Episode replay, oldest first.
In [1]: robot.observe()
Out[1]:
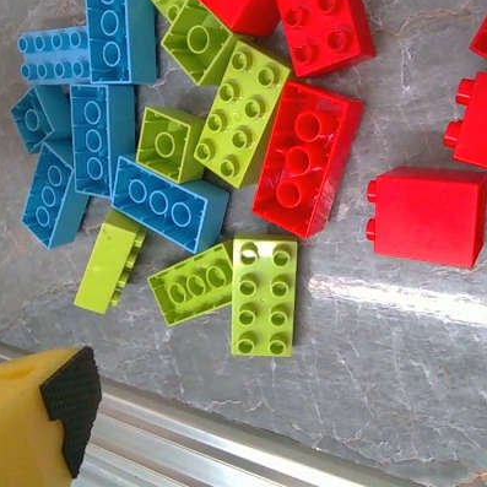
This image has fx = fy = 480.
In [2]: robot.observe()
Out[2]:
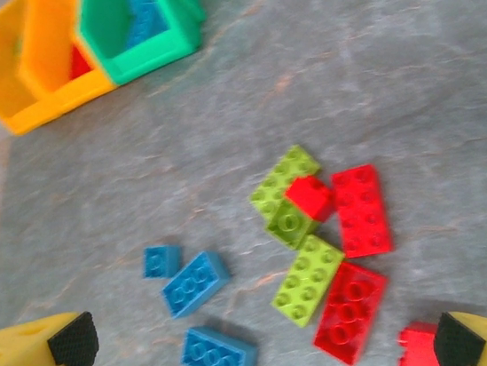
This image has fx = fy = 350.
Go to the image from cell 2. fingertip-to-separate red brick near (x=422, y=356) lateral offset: Right by 0.094 meters.
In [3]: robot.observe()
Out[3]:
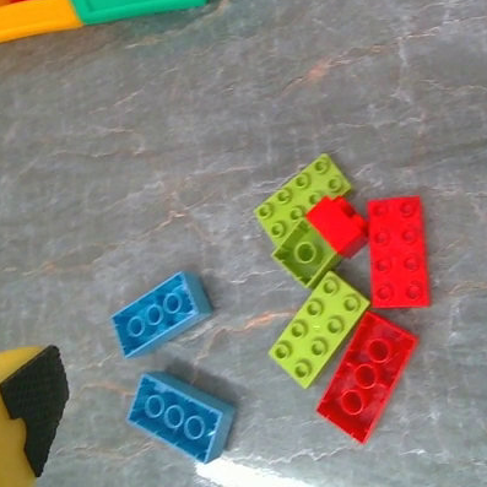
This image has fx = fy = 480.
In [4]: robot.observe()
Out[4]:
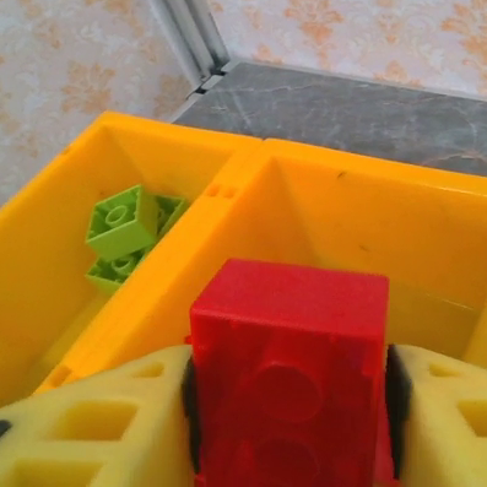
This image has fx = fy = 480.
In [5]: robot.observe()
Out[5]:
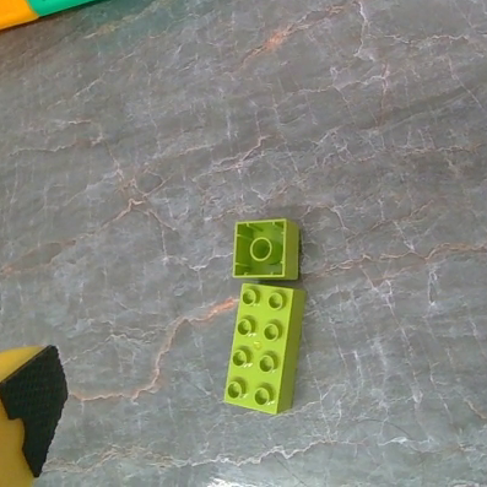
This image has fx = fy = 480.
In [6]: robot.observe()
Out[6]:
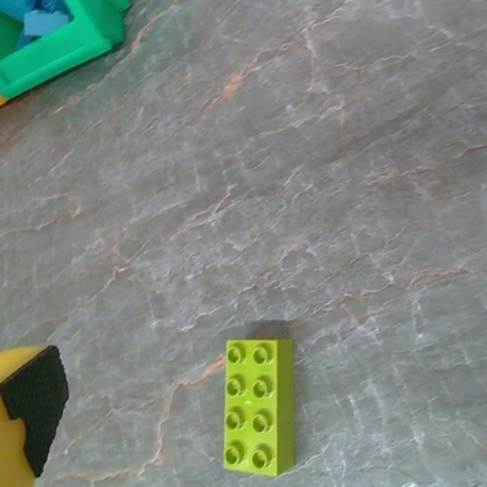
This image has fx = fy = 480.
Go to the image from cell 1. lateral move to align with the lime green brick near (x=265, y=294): Left by 0.016 meters.
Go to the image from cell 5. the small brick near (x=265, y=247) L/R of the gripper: Left.
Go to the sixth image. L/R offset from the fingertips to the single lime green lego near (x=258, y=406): Left by 0.020 meters.
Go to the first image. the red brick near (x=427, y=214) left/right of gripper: Right.
